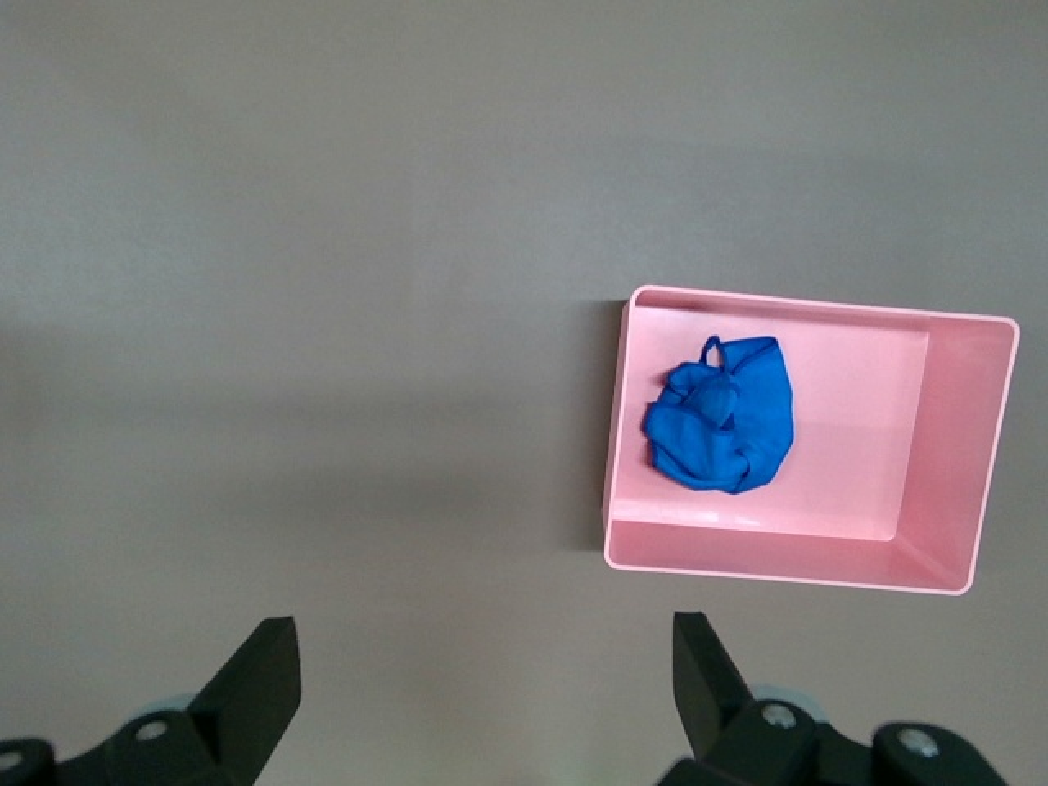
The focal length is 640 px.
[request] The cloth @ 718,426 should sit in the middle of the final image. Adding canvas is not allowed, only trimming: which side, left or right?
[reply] Left
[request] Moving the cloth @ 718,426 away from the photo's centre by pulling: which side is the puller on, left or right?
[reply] Right
